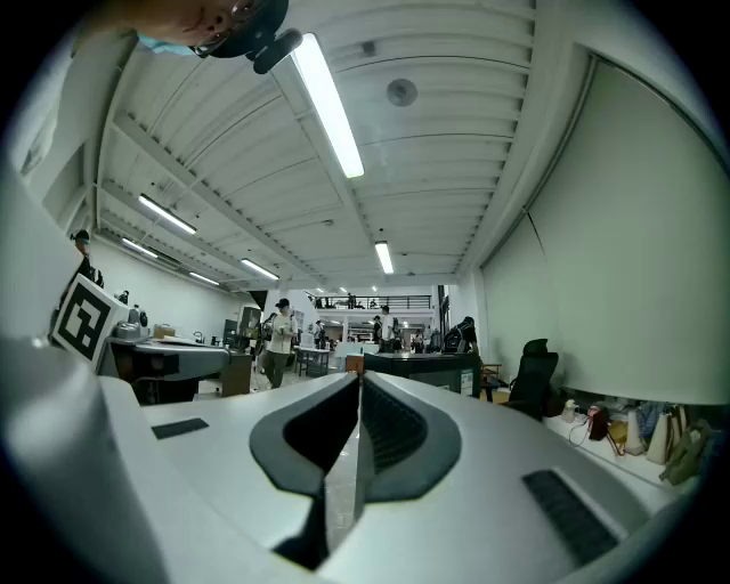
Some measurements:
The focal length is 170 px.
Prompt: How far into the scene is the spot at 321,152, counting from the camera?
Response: around 135.2 cm

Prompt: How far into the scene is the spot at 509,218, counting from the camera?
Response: around 172.0 cm

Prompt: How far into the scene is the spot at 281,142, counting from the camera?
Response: around 134.5 cm

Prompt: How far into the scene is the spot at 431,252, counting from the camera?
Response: around 331.8 cm

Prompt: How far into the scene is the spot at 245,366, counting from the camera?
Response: around 197.3 cm

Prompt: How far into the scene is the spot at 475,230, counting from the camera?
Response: around 254.3 cm

